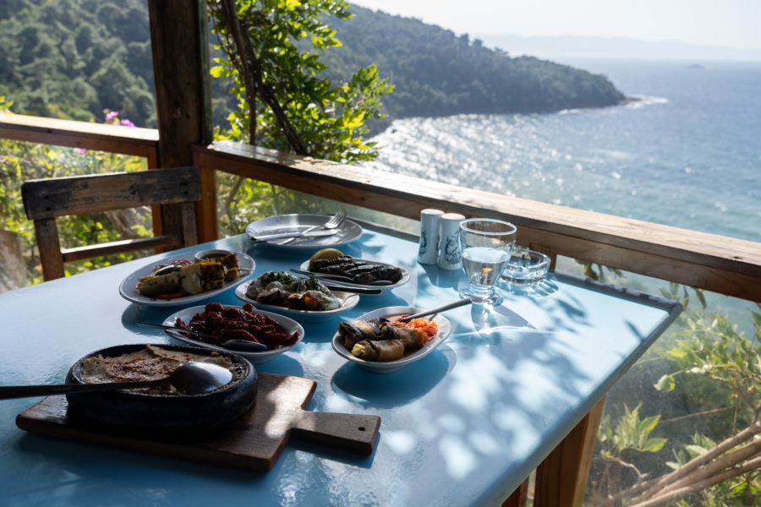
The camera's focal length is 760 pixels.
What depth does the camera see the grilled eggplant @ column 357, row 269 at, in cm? About 129.5cm from the camera.
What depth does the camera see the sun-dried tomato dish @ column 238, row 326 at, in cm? About 104.0cm from the camera.
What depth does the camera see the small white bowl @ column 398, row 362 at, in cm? About 97.8cm from the camera.
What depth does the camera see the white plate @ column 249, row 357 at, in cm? About 99.4cm from the camera.
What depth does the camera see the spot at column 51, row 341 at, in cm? About 104.8cm from the camera.
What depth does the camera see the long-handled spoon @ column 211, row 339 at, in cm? About 102.6cm from the camera.
